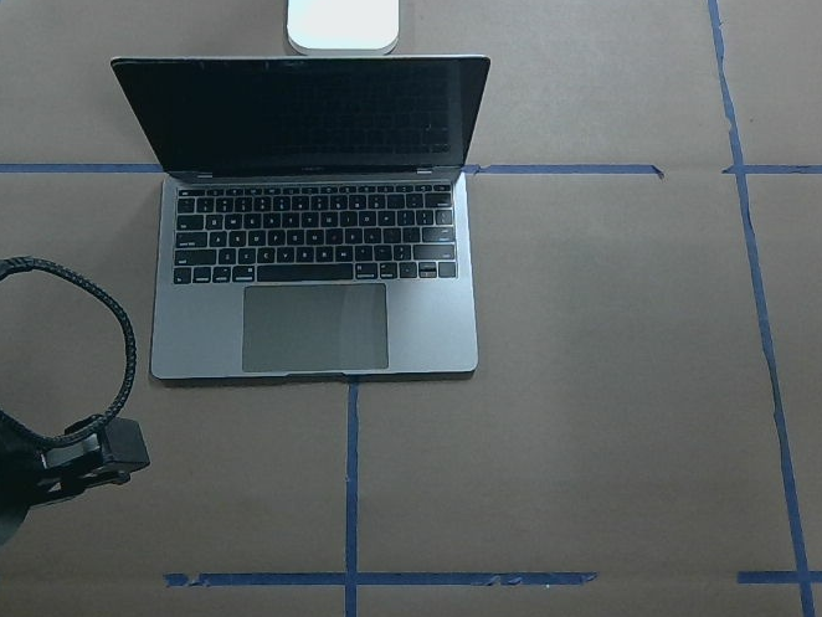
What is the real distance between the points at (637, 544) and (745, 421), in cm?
15.7
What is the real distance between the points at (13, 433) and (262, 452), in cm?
39.0
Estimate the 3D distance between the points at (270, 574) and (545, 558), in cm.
24.2
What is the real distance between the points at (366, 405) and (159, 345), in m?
0.203
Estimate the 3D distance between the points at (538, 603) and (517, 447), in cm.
13.4
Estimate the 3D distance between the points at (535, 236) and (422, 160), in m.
0.138
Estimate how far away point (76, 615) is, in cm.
74.2
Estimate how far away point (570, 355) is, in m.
0.827
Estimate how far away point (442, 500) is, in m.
0.782
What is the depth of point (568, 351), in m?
0.829
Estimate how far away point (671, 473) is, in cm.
79.1
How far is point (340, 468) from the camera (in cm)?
79.0
